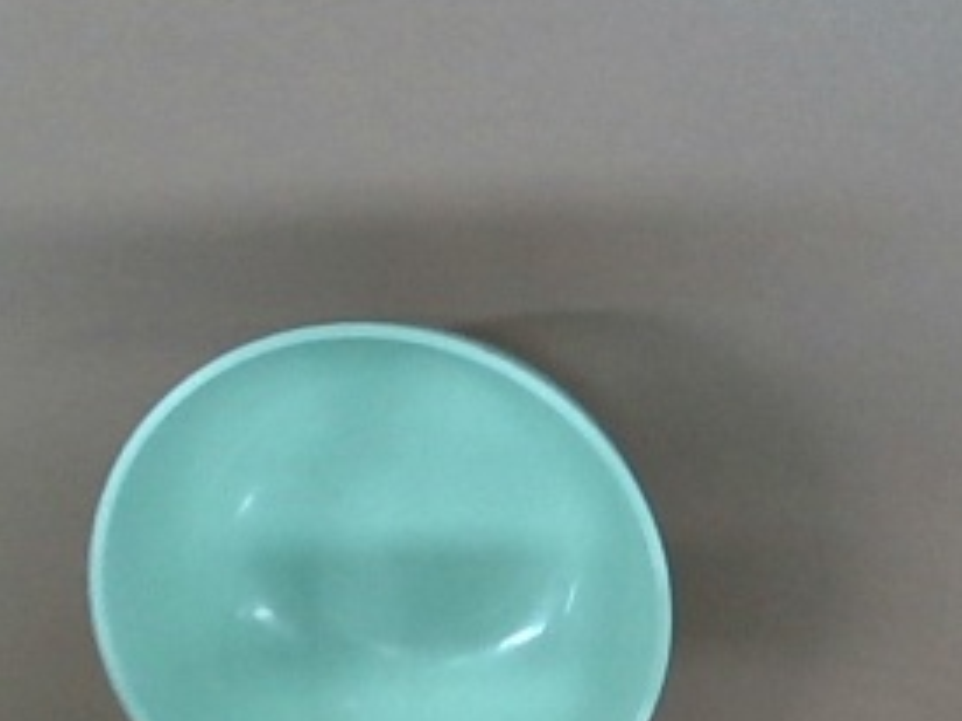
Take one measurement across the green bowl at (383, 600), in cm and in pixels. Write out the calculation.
True span ~ 13.8 cm
Edges: (92, 595), (669, 595)
Span in the image = 669 - 92 = 577 px
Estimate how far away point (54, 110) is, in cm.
33.6
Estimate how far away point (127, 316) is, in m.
0.350
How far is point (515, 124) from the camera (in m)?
0.329
